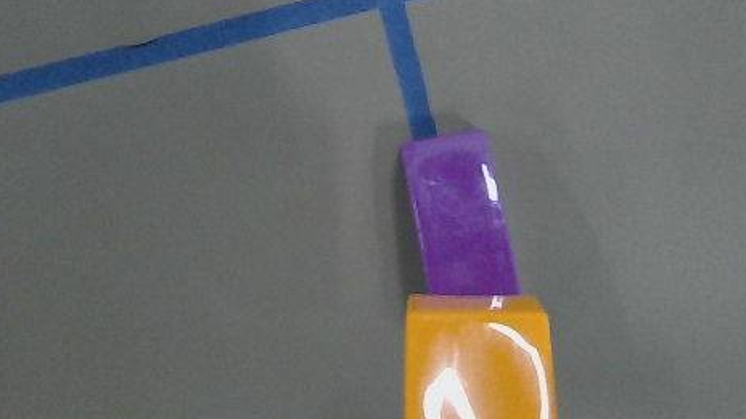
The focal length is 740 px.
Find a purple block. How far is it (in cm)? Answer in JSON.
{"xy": [449, 172], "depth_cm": 26.2}
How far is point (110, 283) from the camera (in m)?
0.288
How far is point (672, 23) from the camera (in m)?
0.287
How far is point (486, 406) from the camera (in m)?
0.161
